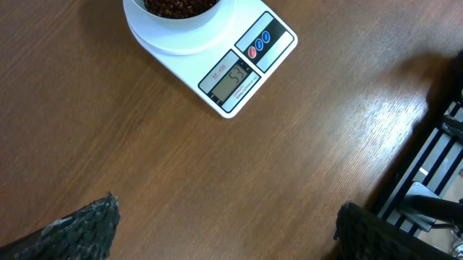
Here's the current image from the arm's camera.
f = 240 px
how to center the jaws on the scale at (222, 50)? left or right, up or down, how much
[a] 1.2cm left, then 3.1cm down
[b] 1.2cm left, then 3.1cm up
[b] 1.2cm left, then 3.1cm up
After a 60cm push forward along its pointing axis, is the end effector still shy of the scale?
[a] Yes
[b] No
[b] No
